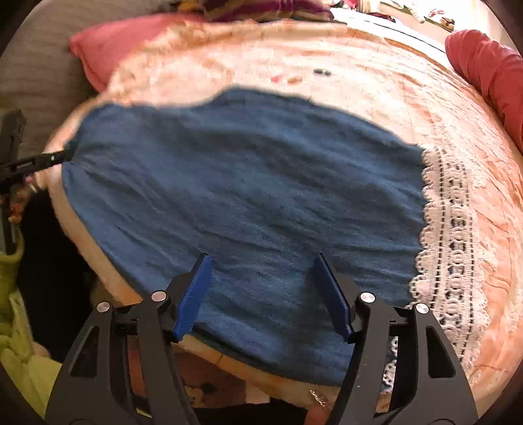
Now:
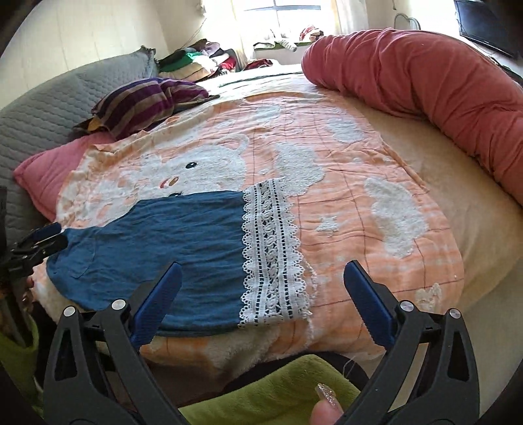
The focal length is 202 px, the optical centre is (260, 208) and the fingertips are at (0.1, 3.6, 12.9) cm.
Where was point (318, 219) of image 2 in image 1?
[485, 243]
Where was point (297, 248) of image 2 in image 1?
[482, 286]
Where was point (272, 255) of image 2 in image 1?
[456, 284]
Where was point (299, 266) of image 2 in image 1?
[485, 314]
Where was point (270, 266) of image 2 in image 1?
[448, 298]
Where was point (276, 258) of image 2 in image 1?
[462, 293]
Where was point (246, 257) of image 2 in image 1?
[419, 268]
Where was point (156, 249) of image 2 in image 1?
[255, 177]
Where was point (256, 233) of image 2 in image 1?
[441, 233]
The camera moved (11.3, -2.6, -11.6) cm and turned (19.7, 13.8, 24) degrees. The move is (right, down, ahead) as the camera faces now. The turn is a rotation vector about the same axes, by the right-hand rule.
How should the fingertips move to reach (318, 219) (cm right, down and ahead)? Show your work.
Same point in image 1: (485, 243)
Lens distortion: too large to triangulate
Depth: about 25.8 cm
Right of the camera: about 7.6 cm
Down from the camera: about 1.4 cm
From the fingertips = (right, down, depth) - fingertips = (7.6, 1.4, 25.8) - (0.1, 3.6, 12.9) = (7.5, -2.2, 12.9) cm
Would the fingertips close on that exact spot? no
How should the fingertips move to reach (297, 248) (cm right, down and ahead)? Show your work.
Same point in image 1: (482, 286)
Lens distortion: too large to triangulate
Depth: about 21.9 cm
Right of the camera = (x - centre x) * depth / focal length = (297 - 260) * 21.9 / 202 = 4.0 cm
Down from the camera = (y - centre y) * depth / focal length = (248 - 208) * 21.9 / 202 = 4.3 cm
From the fingertips = (right, down, depth) - fingertips = (4.0, 4.3, 21.9) - (0.1, 3.6, 12.9) = (3.9, 0.7, 9.0) cm
Would the fingertips close on that exact spot? no
